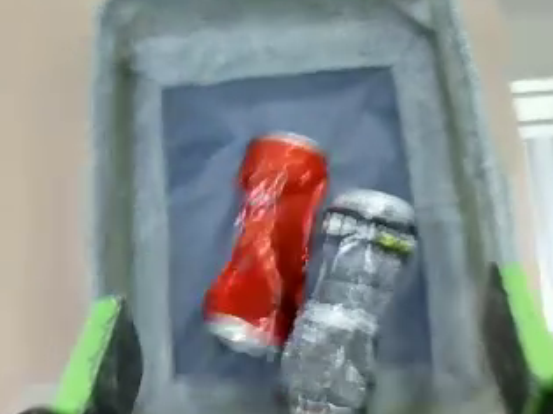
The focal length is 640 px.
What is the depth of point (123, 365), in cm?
12.6
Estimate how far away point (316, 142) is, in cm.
42.2
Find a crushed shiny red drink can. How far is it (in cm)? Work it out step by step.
Pixel: (253, 300)
Endpoints: (240, 349), (298, 136)
Apparent size = √((298 - 240)² + (349 - 136)²) = 221 px
Real size ≈ 13.1 cm
Depth = focal length · real size / apparent size = 640 · 13.1 / 221 = 37.9 cm
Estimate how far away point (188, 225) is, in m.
0.41
